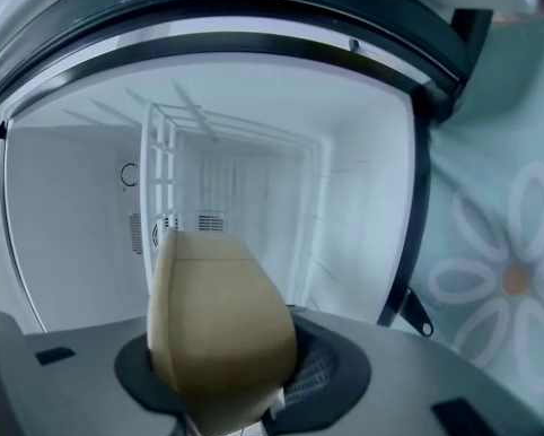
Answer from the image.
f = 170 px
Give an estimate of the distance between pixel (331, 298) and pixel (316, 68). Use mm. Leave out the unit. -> 235
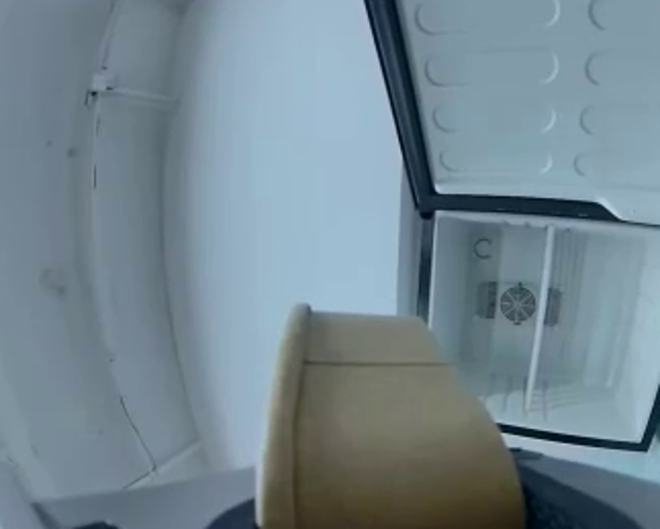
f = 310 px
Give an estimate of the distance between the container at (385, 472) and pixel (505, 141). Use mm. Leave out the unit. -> 386
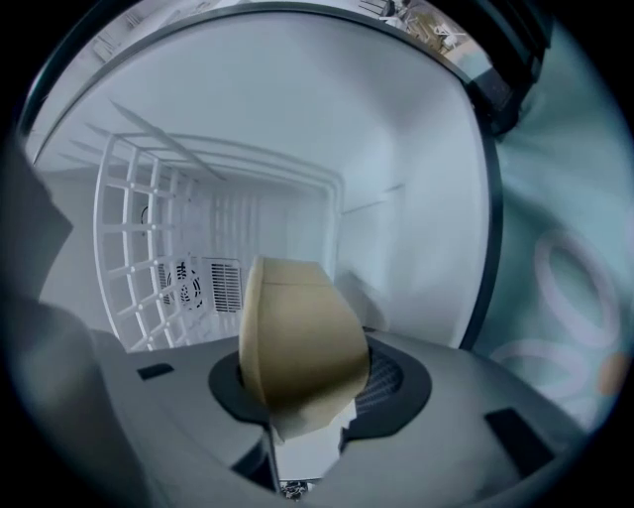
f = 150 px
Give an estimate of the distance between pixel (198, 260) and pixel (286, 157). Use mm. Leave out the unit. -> 212
